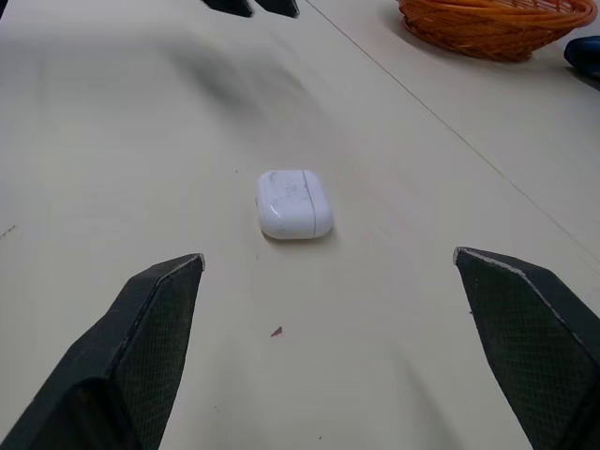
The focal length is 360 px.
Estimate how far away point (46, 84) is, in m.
0.291
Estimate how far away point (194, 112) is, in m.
0.295
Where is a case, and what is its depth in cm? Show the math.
Location: (293, 203)
Opposite edges: (256, 204), (329, 204)
Size in pixels = 329 - 256 = 73 px
Actual size ≈ 4.4 cm
Depth = focal length * actual size / size in pixels = 360 * 4.4 / 73 = 21.7 cm
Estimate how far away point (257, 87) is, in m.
0.341
